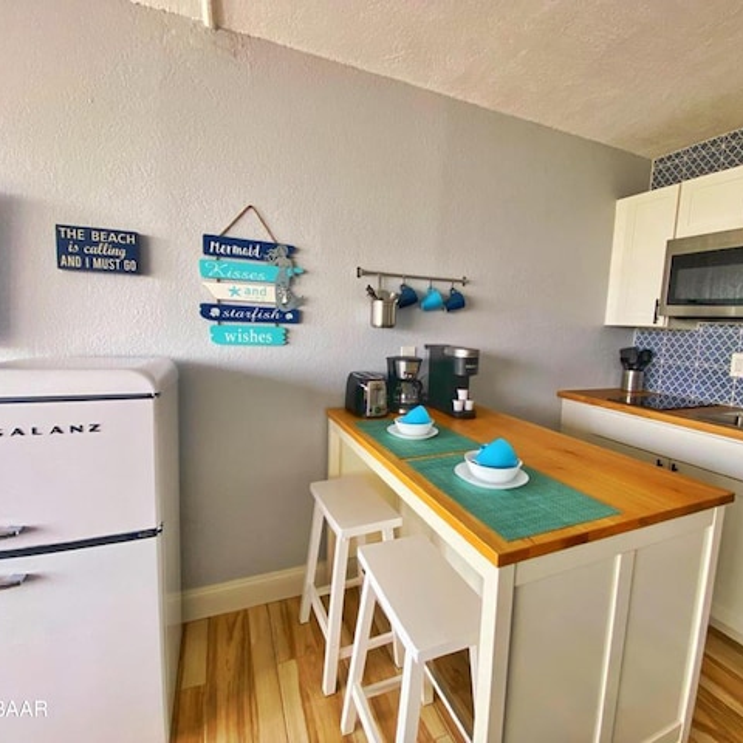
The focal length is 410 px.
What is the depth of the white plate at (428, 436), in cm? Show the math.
Edge pixels: (387, 431), (438, 433)
Actual size ≈ 19.5 cm
Apparent size = √((438 − 387)² + (433 − 431)²) = 51 px
Depth = focal length × actual size ÷ apparent size = 410 × 19.5 ÷ 51 = 156.8 cm
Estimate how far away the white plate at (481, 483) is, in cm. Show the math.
Edge pixels: (453, 472), (528, 482)
Actual size ≈ 20.6 cm
Apparent size = √((528 − 453)² + (482 − 472)²) = 76 px
Depth = focal length × actual size ÷ apparent size = 410 × 20.6 ÷ 76 = 111.1 cm
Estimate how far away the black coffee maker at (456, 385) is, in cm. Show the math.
Edge pixels: (452, 345), (452, 416)
Actual size ≈ 33.0 cm
Apparent size = 416 − 345 = 71 px
Depth = focal length × actual size ÷ apparent size = 410 × 33.0 ÷ 71 = 190.6 cm
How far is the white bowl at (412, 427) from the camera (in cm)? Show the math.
Edge pixels: (394, 425), (434, 429)
Actual size ≈ 14.8 cm
Apparent size = √((434 − 394)² + (429 − 425)²) = 40 px
Depth = focal length × actual size ÷ apparent size = 410 × 14.8 ÷ 40 = 151.7 cm
